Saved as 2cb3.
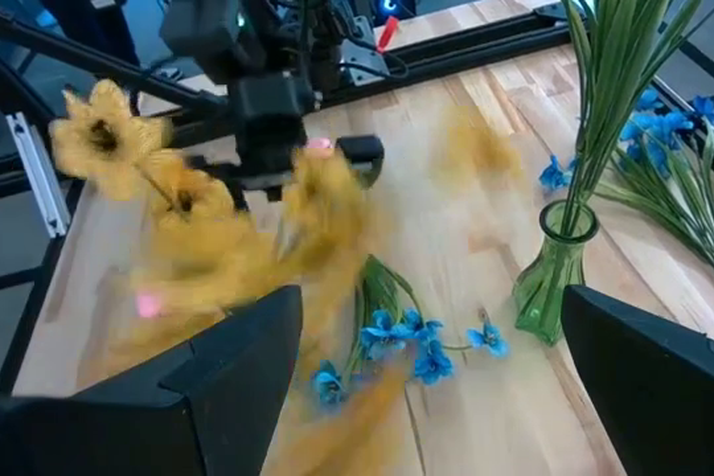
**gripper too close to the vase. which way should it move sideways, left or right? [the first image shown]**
left

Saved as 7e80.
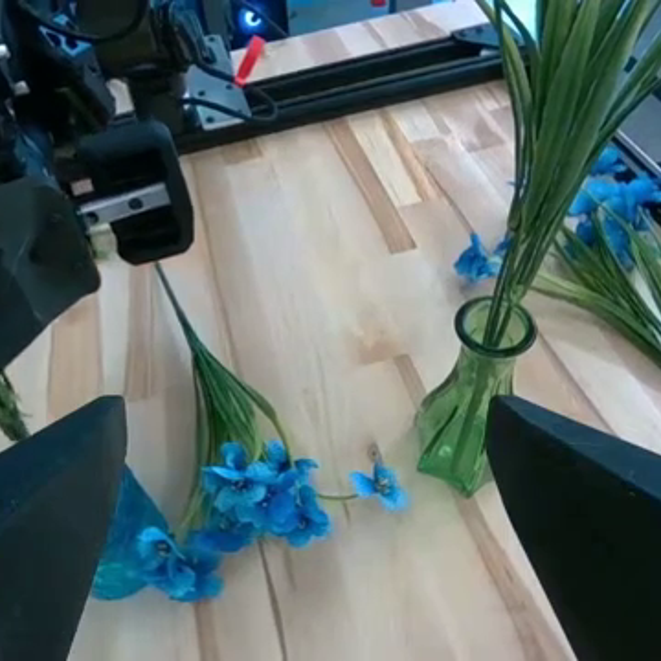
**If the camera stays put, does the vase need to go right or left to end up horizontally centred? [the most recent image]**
right

